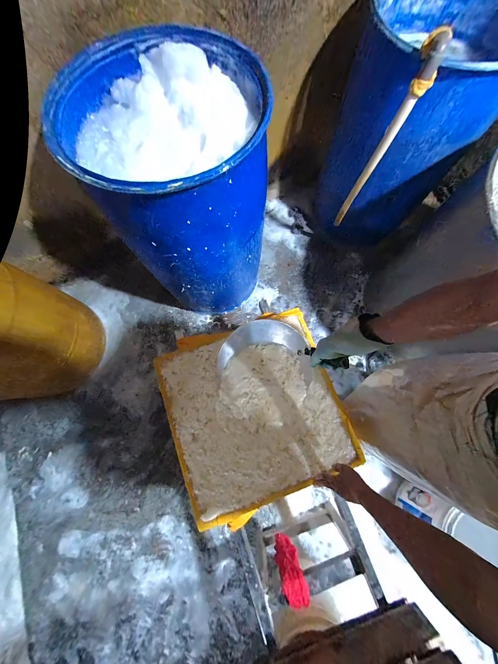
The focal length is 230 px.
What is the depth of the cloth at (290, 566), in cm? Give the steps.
Edge pixels: (277, 533), (301, 609)
True size: about 29.8 cm
Size in pixels = sqrt((301 - 277)^2 + (609 - 533)^2) = 80 px
Distance from the camera = focal length * true size / size in pixels = 230 * 29.8 / 80 = 85.7 cm
